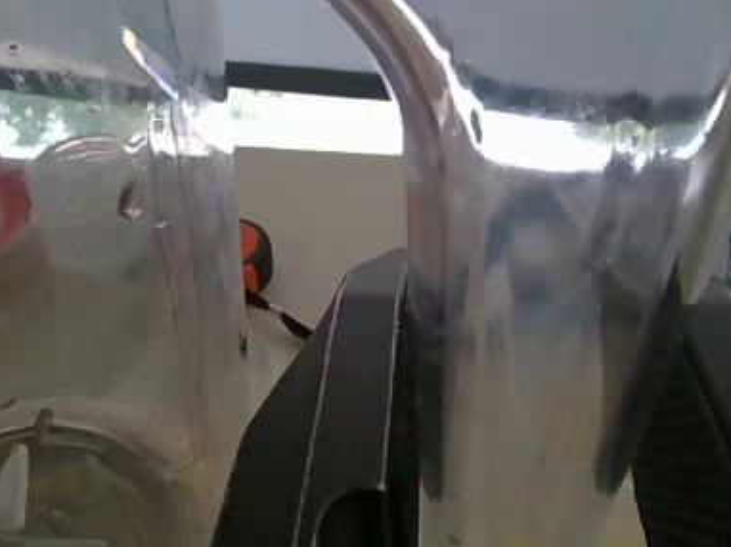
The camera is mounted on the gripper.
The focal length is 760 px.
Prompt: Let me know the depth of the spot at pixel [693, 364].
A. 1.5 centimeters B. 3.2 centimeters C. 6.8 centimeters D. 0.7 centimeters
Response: C

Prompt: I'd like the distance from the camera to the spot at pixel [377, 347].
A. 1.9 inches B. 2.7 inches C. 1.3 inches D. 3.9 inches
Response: B

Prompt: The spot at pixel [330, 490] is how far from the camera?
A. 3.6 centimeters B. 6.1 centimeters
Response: B

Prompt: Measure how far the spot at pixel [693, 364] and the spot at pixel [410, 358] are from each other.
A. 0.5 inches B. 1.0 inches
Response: B

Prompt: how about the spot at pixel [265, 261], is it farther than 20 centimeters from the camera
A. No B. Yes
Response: B

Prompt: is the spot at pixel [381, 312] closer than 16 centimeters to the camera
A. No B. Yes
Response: B

